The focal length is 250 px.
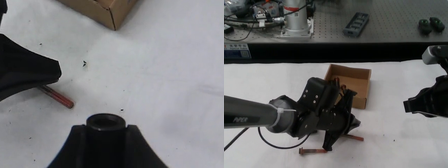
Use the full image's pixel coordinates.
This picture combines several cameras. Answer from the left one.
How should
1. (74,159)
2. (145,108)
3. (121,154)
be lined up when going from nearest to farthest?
1. (74,159)
2. (121,154)
3. (145,108)

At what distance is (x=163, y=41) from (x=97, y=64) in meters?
0.09

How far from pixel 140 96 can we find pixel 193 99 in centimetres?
6.1

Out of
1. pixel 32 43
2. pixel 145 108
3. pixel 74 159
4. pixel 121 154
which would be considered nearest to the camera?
pixel 74 159

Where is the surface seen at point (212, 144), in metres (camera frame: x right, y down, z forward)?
(0.112, 0.067, 0.283)

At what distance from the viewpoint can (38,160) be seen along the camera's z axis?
30.3 cm

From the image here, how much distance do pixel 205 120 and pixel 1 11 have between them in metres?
0.24

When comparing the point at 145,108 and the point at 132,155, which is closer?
the point at 132,155

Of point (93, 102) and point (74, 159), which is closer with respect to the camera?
point (74, 159)

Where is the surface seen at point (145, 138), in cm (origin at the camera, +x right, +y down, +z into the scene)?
(4.0, 6.3, 29.3)

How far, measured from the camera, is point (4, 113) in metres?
0.32

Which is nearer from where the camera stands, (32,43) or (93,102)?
(93,102)

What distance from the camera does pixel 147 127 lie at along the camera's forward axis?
0.30m

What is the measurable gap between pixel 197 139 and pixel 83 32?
0.651ft

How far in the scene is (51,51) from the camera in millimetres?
340

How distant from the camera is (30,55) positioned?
0.23 metres

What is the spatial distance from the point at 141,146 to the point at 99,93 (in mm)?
227

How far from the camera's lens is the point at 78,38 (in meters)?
0.34

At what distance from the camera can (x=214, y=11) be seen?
1.064 ft

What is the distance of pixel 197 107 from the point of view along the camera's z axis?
295mm

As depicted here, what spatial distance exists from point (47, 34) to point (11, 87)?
123 mm

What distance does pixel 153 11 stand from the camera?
0.34 m

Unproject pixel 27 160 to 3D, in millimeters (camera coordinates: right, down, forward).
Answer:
(-103, 93, 305)
